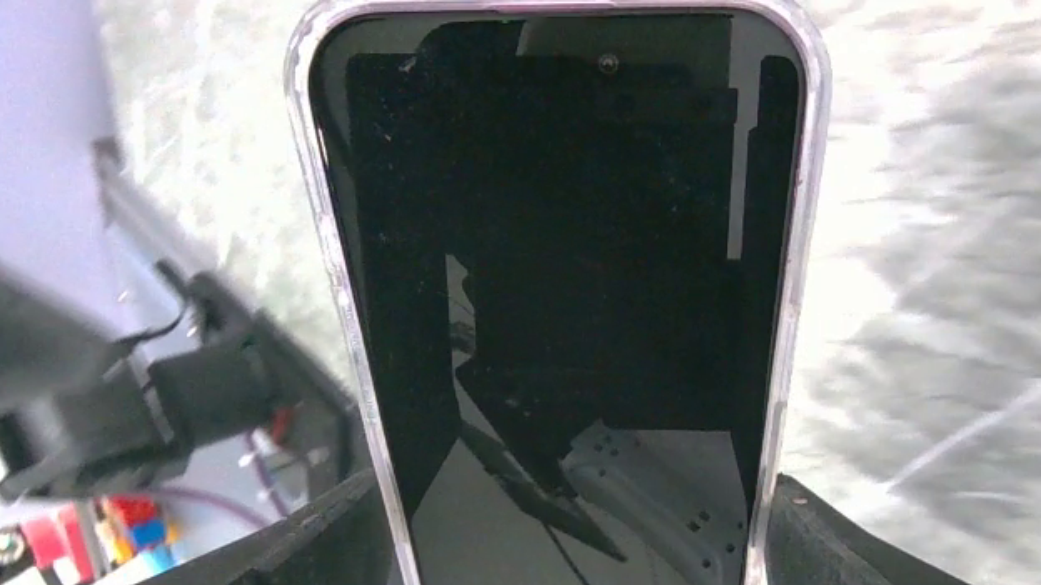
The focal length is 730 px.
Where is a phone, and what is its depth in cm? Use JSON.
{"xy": [561, 149], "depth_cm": 10.7}
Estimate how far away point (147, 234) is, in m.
0.586
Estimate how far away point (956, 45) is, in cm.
16.8
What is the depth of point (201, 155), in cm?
47.4
